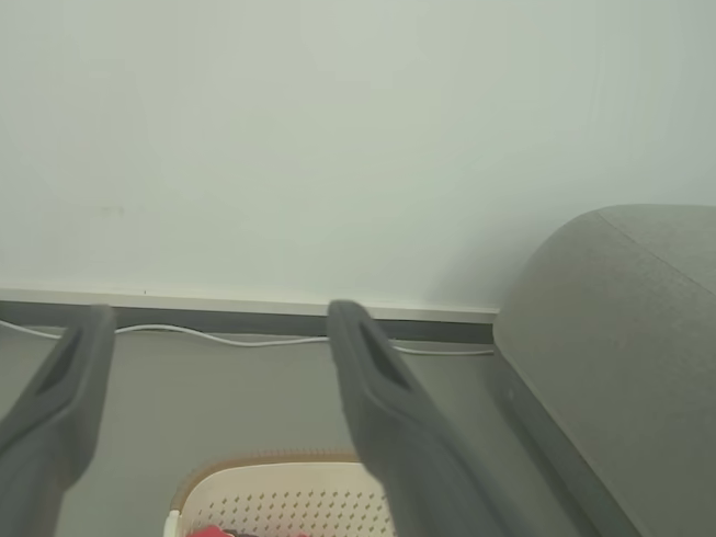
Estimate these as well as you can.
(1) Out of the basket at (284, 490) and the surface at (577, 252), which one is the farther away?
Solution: The surface at (577, 252) is further away.
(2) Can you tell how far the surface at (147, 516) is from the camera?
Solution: Approximately 56.9 cm.
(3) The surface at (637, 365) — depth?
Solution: The depth is 62.7 cm.
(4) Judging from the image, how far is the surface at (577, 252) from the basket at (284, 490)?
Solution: Straight line: 46.3 cm.
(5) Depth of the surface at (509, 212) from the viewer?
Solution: Somewhere near 91.0 cm.
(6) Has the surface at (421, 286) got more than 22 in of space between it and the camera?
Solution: yes
